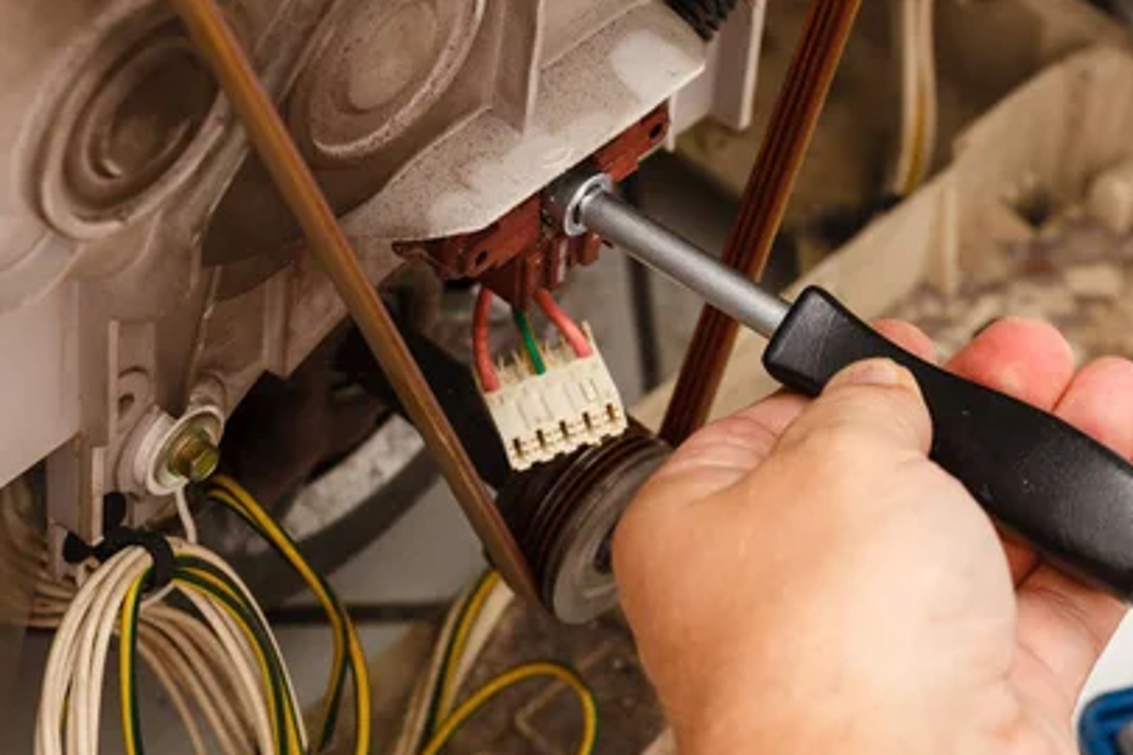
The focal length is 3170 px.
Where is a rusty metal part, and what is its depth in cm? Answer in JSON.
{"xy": [532, 230], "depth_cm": 84.1}
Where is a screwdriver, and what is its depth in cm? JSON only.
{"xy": [960, 409], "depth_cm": 80.0}
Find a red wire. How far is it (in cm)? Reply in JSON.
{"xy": [482, 342], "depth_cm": 85.7}
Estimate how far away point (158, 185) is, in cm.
76.1
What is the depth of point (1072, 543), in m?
0.787
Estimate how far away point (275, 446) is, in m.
0.936
